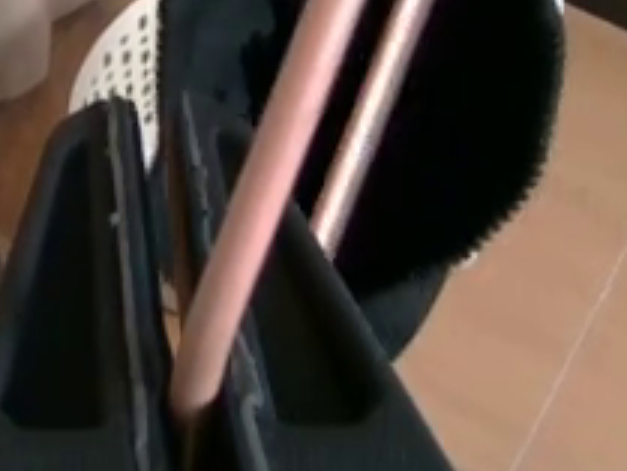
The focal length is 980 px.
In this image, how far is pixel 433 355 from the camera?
135.6 centimetres

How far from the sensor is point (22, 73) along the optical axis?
4.256 feet

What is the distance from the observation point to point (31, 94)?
1384 millimetres

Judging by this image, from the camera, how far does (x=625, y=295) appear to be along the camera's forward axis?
1.439m

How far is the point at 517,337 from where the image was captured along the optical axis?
1389 millimetres
